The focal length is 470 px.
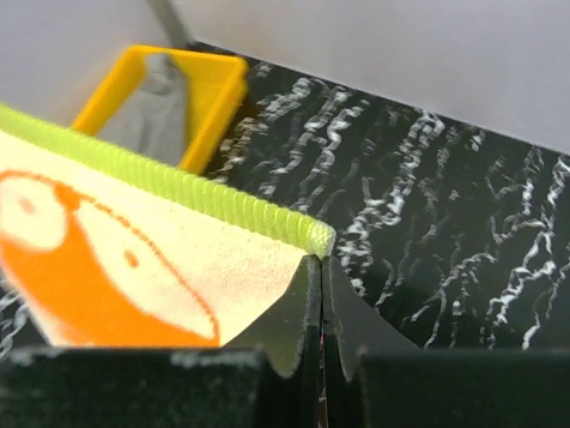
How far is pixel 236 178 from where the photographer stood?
2.519 ft

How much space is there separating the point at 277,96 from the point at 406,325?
0.458 meters

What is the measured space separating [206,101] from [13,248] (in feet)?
2.096

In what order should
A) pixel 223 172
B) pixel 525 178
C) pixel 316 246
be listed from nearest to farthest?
1. pixel 316 246
2. pixel 525 178
3. pixel 223 172

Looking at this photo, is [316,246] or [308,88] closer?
[316,246]

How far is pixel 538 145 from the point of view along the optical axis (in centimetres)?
66.9

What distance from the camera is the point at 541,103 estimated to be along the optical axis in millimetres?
606

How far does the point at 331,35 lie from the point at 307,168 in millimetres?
213

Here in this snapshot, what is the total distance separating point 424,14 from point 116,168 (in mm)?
542

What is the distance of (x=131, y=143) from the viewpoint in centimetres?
79.5

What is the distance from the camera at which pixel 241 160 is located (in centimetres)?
78.4

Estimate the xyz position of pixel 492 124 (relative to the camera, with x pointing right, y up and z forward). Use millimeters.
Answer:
(319, 138, 692)

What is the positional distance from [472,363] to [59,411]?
29 millimetres

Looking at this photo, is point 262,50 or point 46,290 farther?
point 262,50

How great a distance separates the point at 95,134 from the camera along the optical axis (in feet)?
2.759

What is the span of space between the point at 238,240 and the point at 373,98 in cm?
67.7

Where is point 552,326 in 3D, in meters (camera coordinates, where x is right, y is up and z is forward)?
(0.329, -0.139, 0.549)

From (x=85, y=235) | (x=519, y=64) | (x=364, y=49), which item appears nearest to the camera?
(x=85, y=235)

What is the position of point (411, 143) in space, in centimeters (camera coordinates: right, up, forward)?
(19.9, 11.1, 72.3)

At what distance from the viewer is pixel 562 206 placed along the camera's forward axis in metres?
0.617

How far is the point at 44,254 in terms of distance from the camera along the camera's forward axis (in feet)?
0.771

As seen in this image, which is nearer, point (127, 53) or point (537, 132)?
point (537, 132)

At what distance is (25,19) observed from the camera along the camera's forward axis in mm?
723
